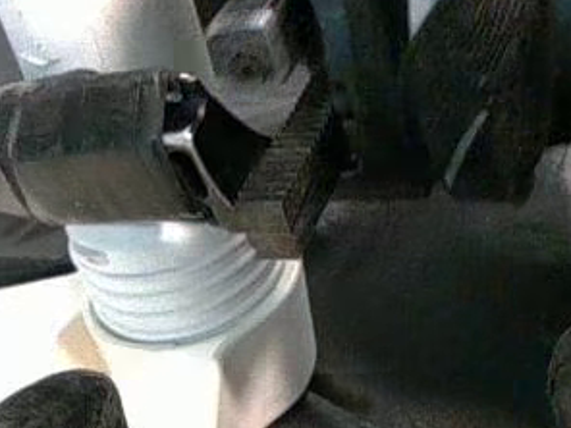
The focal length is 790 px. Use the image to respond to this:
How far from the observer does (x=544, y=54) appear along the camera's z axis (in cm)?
10.6

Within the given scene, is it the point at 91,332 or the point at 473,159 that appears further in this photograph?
the point at 91,332

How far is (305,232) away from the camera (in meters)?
0.116

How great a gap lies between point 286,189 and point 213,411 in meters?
0.070

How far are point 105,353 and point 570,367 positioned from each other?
11.2 cm

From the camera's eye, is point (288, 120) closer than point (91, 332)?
Yes

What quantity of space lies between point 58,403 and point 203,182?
1.48 inches

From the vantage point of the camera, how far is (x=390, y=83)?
11.1 centimetres

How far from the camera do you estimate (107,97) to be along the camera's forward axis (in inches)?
4.48

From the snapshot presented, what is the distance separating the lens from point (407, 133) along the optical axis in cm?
11.3

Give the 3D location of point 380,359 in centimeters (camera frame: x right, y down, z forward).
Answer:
(2.5, 3.8, 20.3)

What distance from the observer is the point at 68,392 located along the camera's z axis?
0.091m

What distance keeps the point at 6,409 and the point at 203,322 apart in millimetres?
81

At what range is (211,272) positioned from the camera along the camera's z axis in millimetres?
160

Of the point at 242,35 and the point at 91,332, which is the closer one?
the point at 242,35

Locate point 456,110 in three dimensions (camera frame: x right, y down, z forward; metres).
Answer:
(0.023, -0.013, 0.105)

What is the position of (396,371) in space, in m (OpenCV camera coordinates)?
(0.028, 0.041, 0.199)

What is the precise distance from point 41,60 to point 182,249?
4.4cm

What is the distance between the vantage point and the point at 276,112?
0.120m

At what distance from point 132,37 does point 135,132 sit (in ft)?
0.112

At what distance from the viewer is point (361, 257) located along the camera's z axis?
234mm
